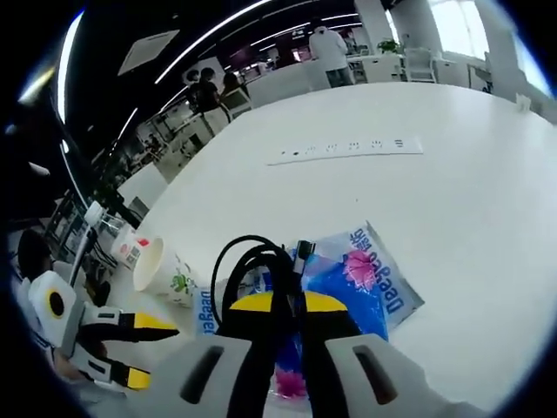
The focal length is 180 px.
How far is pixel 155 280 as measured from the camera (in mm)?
145

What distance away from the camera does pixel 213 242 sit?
26.7 centimetres

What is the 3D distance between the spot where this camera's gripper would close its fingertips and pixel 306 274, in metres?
0.016

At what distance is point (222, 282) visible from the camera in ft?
0.640

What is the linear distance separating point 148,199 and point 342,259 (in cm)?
203.7

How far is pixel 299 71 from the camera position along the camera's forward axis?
75.0 centimetres

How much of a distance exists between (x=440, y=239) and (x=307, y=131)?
1.217 ft

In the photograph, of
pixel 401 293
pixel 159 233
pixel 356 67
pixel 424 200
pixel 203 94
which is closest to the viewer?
pixel 401 293

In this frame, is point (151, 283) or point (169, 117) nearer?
point (151, 283)

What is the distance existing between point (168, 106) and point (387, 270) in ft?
17.723

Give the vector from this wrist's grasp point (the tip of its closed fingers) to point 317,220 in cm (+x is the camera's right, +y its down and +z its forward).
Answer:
(2.5, -4.5, 9.5)

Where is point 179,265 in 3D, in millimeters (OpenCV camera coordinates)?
(-126, 62, 182)

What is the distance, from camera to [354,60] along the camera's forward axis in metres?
1.883

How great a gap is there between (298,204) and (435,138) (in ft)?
0.946

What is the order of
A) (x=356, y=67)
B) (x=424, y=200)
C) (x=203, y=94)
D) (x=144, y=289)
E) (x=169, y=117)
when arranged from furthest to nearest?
(x=169, y=117) > (x=203, y=94) > (x=356, y=67) > (x=424, y=200) > (x=144, y=289)

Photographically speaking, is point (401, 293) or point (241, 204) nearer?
point (401, 293)

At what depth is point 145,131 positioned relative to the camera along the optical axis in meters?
3.384

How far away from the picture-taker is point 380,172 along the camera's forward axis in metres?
0.236

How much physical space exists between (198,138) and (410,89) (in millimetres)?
4206

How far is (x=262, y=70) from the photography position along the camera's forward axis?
263.5 centimetres

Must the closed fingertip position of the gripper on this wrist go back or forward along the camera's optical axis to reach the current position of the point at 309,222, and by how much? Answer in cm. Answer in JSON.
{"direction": "forward", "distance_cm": 9.8}

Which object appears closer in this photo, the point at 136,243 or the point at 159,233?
the point at 136,243

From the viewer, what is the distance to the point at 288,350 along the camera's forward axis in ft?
0.330

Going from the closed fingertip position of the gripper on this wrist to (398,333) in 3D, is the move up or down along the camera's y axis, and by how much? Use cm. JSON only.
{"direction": "down", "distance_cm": 4.6}

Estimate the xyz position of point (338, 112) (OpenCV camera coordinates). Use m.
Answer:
(0.142, -0.273, 0.439)

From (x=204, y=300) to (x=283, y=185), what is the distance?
20.9cm

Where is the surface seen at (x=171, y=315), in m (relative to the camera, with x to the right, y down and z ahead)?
(-0.169, 0.151, 0.196)
